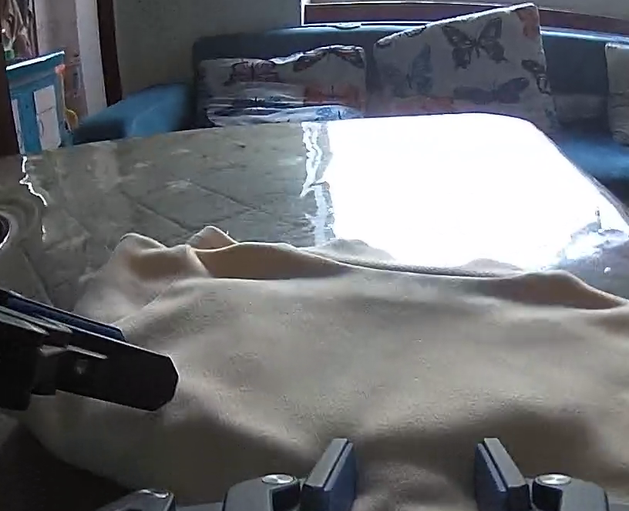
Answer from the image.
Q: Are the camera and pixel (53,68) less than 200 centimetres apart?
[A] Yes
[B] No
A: B
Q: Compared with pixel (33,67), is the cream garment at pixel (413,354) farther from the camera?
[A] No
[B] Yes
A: A
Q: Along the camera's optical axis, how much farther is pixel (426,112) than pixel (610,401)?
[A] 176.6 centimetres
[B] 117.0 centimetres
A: A
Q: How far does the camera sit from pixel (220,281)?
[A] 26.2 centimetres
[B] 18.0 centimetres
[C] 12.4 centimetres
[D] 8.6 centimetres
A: A
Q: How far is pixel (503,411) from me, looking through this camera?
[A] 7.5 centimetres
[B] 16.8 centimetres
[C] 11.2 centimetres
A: B
